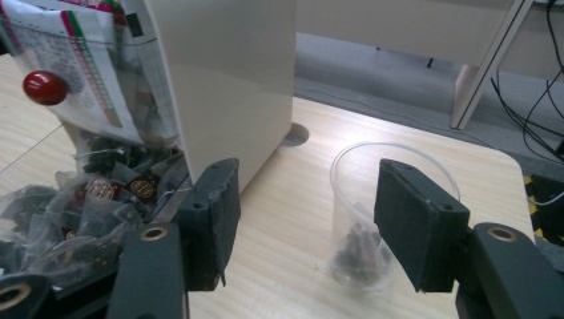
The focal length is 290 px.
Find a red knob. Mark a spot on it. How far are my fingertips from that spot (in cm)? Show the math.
Where the fingertips would meet: pixel (304, 176), depth ≈ 11.2 cm
Red knob: pixel (44, 87), depth ≈ 14.1 cm
Forward = object depth − fingertip depth = 14.1 − 11.2 = 2.9 cm
Right of the fingertips ≈ -12.5 cm
Down from the fingertips ≈ -4.2 cm
Straight-line distance = √(forward² + right² + down²) = √(2.9² + (-12.5)² + (-4.2)²) = 13.5 cm
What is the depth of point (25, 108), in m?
0.38
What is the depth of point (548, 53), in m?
1.16
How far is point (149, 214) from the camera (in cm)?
19.4
